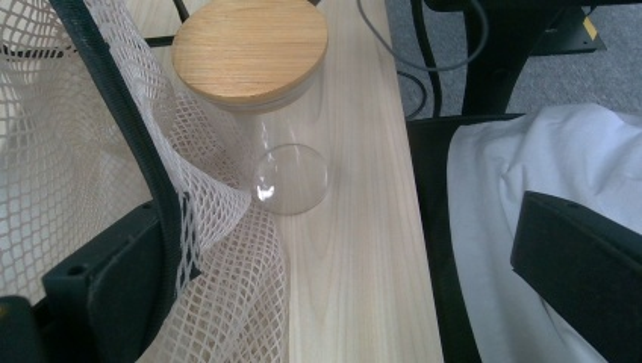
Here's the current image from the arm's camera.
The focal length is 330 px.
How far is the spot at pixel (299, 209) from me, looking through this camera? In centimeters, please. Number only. 24.6
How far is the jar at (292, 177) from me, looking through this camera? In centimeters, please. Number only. 25.9
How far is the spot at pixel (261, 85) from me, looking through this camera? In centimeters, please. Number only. 13.0
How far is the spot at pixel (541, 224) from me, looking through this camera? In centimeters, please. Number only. 8.2
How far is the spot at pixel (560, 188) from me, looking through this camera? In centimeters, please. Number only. 26.5
